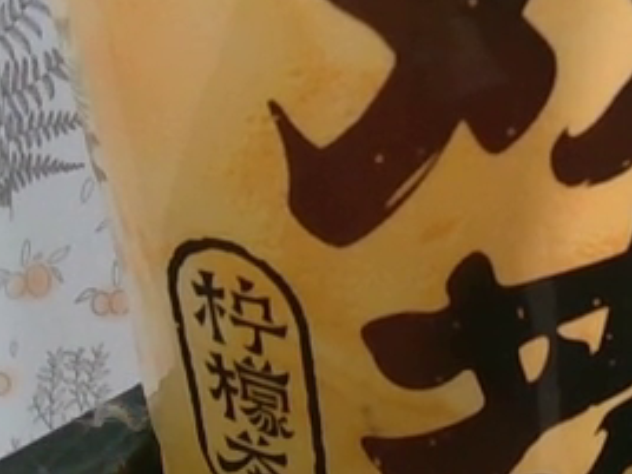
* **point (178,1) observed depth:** 2.1 in
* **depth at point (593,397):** 2.6 in
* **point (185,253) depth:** 2.5 in
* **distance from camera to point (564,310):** 2.4 in
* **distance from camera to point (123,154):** 2.5 in
